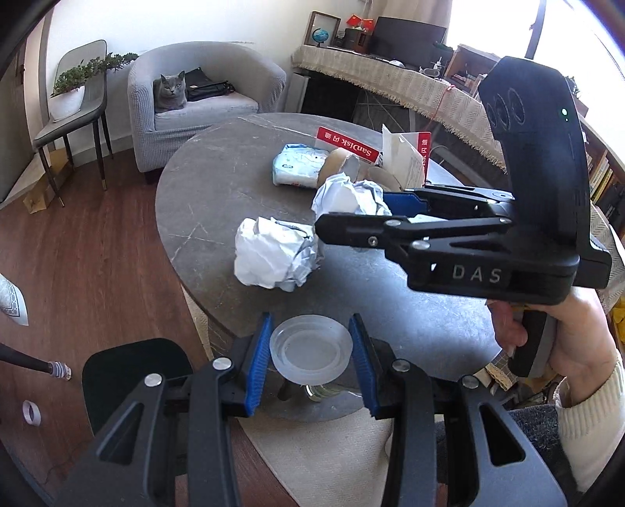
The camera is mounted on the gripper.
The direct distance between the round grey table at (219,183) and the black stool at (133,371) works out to 0.402 metres.
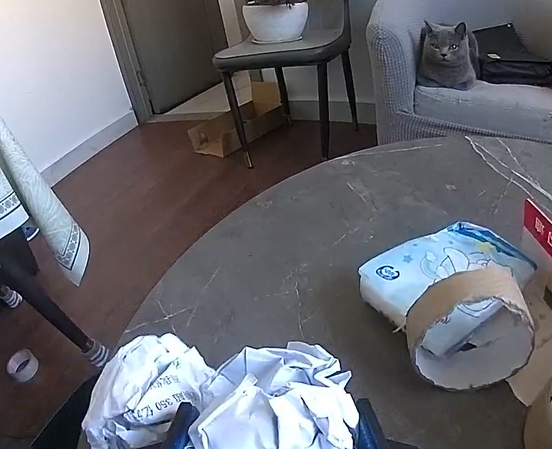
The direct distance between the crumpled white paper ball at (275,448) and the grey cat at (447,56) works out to 0.961 metres.
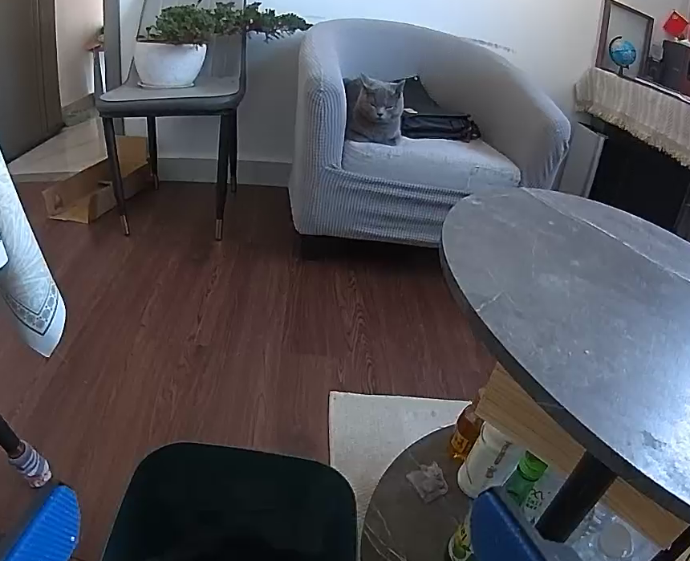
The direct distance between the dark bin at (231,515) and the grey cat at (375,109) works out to 0.923 metres.
